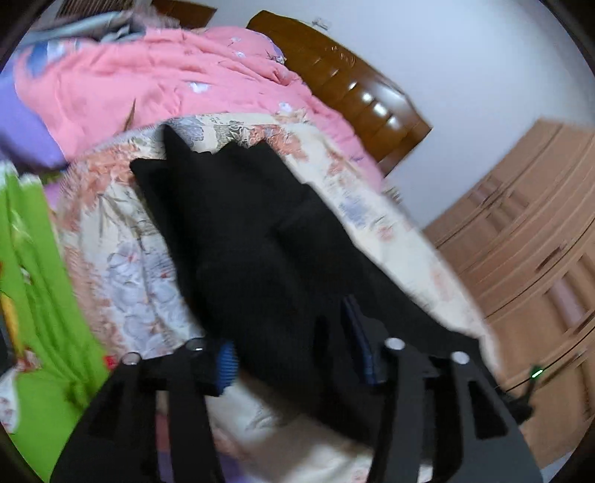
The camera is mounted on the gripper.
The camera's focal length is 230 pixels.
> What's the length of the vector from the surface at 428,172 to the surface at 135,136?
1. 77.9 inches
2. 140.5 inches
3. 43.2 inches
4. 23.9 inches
1
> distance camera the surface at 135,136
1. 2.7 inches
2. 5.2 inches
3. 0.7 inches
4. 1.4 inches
2
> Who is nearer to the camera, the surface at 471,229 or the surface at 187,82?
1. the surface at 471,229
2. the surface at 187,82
2
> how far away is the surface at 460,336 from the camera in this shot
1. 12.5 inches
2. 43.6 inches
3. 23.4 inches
1
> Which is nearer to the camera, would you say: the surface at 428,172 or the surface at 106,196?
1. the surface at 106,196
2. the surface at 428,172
1
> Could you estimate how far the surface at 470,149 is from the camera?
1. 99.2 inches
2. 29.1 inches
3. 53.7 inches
3
